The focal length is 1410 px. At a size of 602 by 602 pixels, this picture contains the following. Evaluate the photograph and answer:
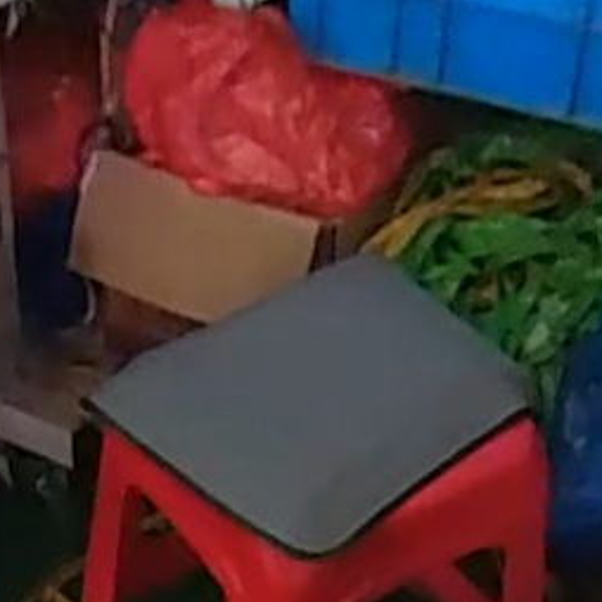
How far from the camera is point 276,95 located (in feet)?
5.738

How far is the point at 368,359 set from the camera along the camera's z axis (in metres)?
1.492

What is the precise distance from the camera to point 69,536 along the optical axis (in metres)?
1.902

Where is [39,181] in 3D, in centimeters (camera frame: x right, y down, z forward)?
(-41.9, -19.2, 224.1)

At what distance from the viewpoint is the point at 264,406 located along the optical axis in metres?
1.520

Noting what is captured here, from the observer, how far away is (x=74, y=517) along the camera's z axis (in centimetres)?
190.3

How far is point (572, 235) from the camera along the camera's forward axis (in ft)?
5.245

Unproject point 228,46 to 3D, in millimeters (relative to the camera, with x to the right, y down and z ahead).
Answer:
(-89, -313, 1729)

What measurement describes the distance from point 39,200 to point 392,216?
0.918m

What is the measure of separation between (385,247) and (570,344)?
0.836 ft

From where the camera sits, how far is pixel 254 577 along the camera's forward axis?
1.199 m

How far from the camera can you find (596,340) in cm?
161.2

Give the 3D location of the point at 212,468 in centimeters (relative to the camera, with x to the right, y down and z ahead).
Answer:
(-9.9, 18.6, 156.0)

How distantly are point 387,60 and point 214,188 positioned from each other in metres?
0.332

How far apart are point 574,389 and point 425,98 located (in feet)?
1.223

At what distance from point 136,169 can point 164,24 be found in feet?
0.778

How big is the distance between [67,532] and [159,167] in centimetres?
51.1

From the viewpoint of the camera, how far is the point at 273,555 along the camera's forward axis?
1175mm
